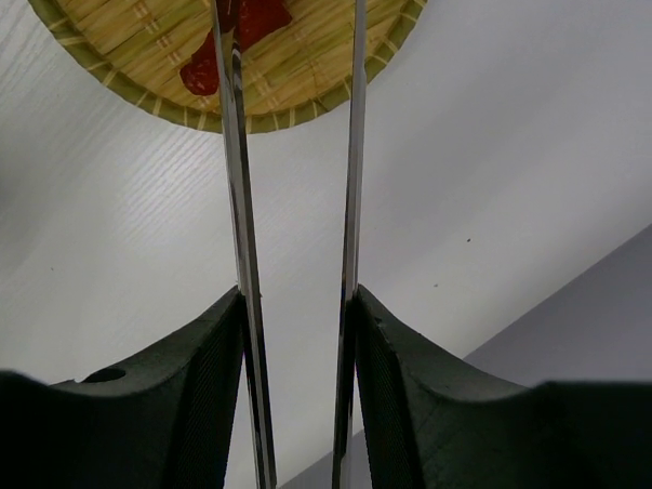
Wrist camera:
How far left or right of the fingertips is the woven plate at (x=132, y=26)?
7.1cm to the left to line up with the woven plate at (x=132, y=26).
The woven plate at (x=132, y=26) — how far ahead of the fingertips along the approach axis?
About 10.4cm.
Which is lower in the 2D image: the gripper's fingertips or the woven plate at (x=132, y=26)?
The gripper's fingertips are lower in the 2D image.
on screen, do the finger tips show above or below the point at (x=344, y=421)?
In the photo, the finger tips are above the point at (x=344, y=421).
